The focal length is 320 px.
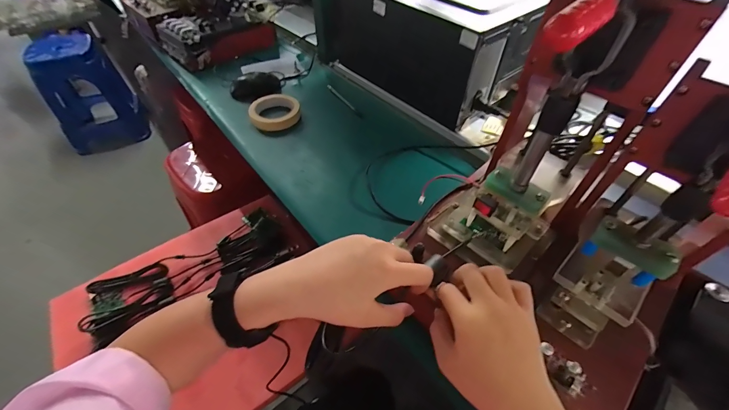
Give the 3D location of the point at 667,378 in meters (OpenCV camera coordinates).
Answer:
(0.278, 0.160, 0.295)

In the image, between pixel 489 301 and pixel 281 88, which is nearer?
pixel 489 301

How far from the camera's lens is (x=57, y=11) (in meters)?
1.590

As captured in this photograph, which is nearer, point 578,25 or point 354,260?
point 578,25

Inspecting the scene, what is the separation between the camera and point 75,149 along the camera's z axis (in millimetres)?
1380

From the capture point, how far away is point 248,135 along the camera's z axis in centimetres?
63.0

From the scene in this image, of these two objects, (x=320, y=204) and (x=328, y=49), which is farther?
(x=328, y=49)

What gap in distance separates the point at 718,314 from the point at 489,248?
236mm

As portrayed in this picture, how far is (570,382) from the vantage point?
0.279m

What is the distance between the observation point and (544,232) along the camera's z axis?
0.368 m

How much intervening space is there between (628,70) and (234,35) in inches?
32.08

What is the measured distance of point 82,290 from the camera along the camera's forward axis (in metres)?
0.634

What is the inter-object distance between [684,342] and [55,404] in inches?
21.83

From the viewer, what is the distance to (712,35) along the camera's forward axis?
16.00 inches

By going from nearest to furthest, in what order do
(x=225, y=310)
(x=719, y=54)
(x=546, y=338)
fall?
(x=225, y=310) < (x=546, y=338) < (x=719, y=54)

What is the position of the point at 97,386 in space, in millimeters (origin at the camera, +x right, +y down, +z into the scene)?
(-206, 140, 248)

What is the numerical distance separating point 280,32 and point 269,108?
1.131 ft

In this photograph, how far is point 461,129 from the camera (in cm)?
60.2

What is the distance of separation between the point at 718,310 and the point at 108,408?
0.564 metres

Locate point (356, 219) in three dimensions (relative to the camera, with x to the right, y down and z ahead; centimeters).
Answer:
(-1.2, 2.2, 49.4)

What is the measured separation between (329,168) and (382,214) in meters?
0.128

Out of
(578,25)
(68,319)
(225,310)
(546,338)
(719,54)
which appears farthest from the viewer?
(68,319)

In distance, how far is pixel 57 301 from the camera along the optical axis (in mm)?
621
